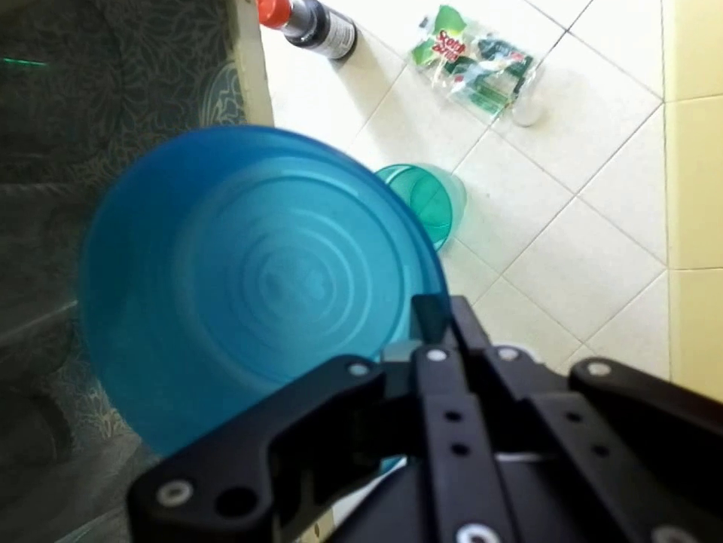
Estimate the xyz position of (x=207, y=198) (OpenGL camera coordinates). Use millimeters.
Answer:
(-51, 24, -181)

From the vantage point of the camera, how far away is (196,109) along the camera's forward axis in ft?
0.850

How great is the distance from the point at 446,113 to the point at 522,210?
0.125 meters

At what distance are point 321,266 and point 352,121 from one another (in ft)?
1.475

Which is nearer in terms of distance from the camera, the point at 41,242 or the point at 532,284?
the point at 41,242

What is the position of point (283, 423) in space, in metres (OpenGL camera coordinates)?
(-0.014, -0.028, -0.100)

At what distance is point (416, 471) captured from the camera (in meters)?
0.091

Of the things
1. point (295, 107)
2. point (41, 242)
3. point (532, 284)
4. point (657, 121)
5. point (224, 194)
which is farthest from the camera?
point (295, 107)

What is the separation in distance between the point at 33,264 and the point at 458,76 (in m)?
0.432

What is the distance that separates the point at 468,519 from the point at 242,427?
45 mm

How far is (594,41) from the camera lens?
0.517 meters

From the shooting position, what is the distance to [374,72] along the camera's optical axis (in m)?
0.588

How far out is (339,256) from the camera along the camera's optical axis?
186mm

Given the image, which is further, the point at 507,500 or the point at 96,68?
the point at 96,68

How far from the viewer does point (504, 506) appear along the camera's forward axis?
75 millimetres

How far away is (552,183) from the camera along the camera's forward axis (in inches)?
21.87

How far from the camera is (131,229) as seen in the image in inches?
7.12

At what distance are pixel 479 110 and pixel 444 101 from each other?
0.037 m

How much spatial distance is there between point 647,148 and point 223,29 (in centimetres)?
42.6

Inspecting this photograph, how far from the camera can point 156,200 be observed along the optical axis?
0.179 meters

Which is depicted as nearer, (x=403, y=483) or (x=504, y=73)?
(x=403, y=483)

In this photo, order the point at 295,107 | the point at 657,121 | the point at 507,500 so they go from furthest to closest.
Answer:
1. the point at 295,107
2. the point at 657,121
3. the point at 507,500

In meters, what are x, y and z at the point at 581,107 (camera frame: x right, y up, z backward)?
(0.207, 0.154, -0.532)
